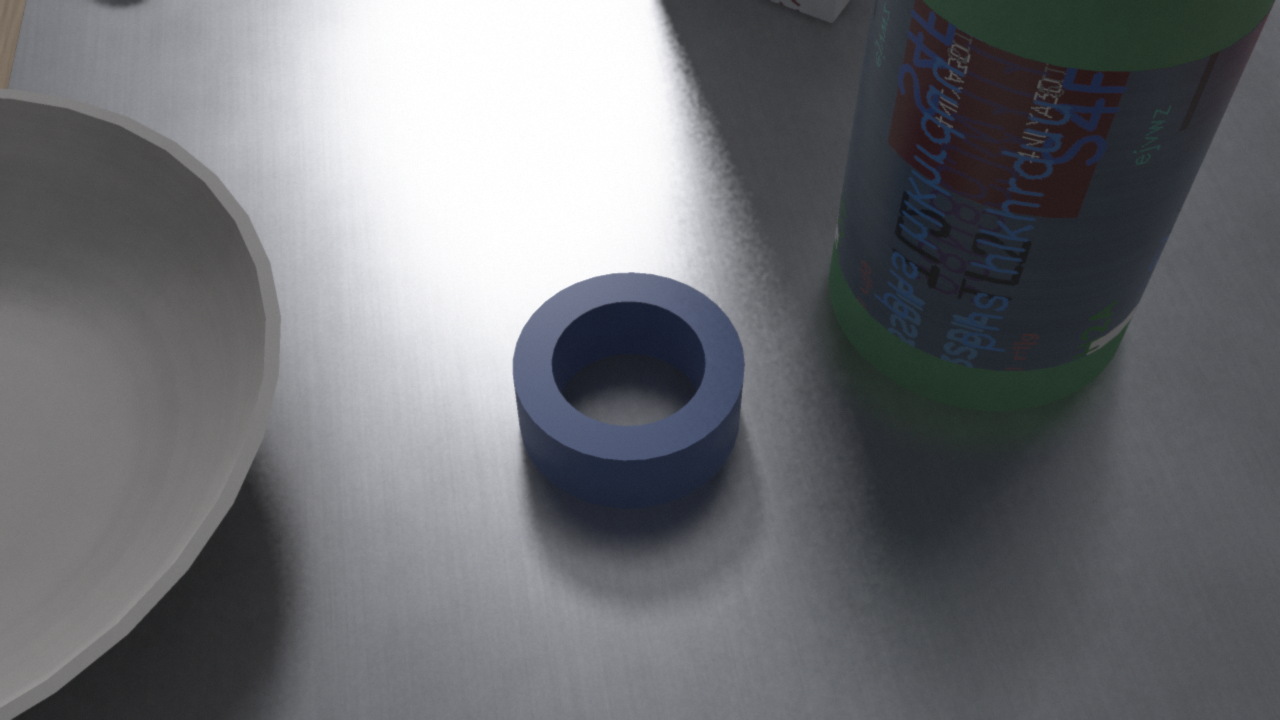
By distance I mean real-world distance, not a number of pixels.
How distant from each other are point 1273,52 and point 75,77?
317mm

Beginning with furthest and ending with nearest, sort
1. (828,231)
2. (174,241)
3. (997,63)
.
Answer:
(828,231) > (174,241) > (997,63)

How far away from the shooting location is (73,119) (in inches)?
12.59

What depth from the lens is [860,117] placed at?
28.2cm

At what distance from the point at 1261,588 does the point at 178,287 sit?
235 millimetres

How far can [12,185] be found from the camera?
326mm

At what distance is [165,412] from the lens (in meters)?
0.301

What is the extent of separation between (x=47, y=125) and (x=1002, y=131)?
211 millimetres

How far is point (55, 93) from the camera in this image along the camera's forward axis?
370 millimetres

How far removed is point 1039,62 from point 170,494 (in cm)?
18.4

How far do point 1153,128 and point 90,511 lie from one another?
0.715ft

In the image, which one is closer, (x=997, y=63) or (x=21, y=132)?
(x=997, y=63)

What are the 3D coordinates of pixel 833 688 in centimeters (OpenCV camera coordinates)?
(3.7, 6.3, 27.3)

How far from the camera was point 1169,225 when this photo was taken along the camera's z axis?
279mm

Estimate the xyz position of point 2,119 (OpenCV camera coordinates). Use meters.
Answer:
(-0.145, -0.055, 0.323)

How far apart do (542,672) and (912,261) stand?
109mm

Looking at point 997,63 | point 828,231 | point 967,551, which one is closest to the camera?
point 997,63

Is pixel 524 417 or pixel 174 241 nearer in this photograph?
pixel 524 417

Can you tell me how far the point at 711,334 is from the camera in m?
0.299

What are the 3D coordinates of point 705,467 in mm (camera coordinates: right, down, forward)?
(14, 22, 294)

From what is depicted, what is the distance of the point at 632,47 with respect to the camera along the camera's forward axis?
14.94 inches

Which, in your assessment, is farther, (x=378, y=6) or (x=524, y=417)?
(x=378, y=6)

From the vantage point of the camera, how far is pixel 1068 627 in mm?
280
